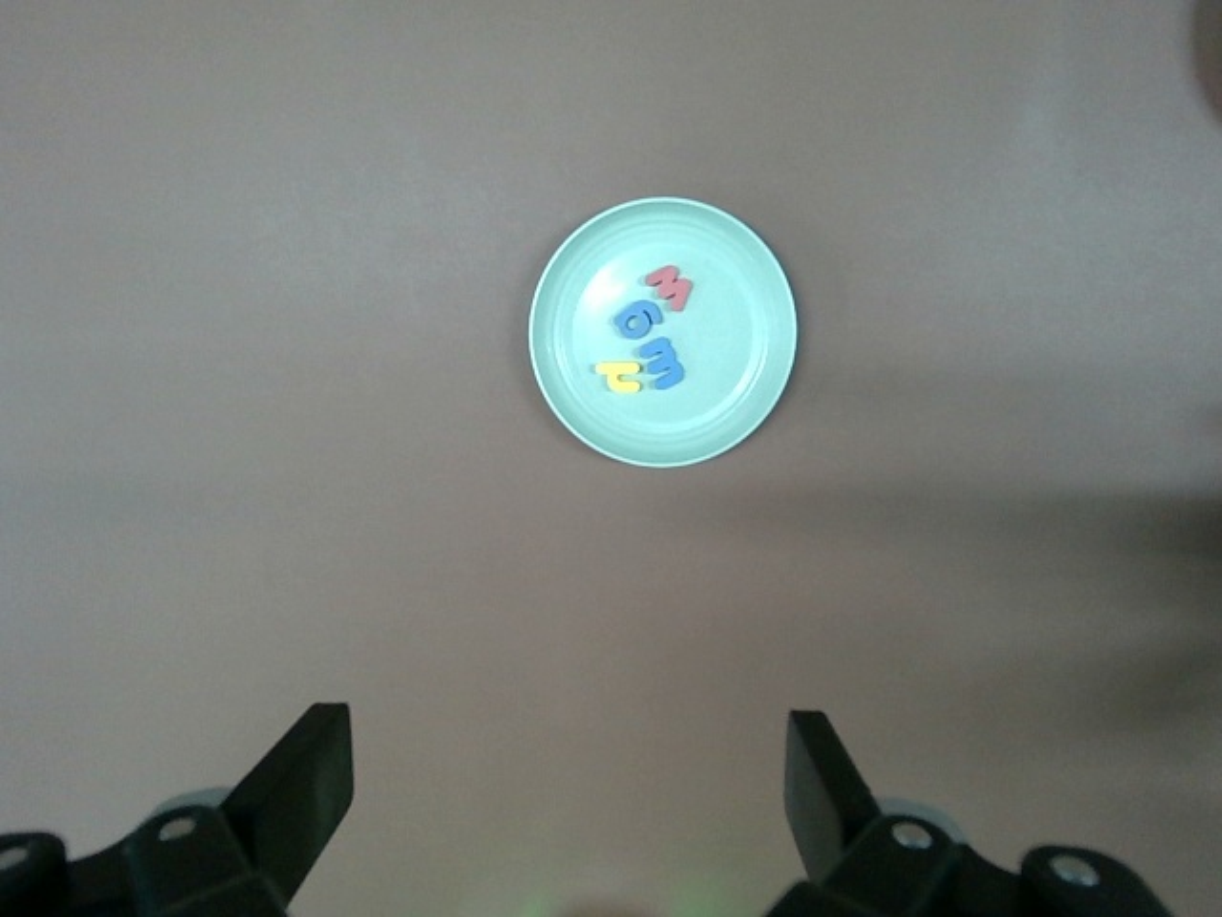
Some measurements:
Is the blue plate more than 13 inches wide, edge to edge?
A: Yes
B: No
B: No
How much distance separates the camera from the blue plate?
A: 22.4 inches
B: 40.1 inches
A: 22.4 inches
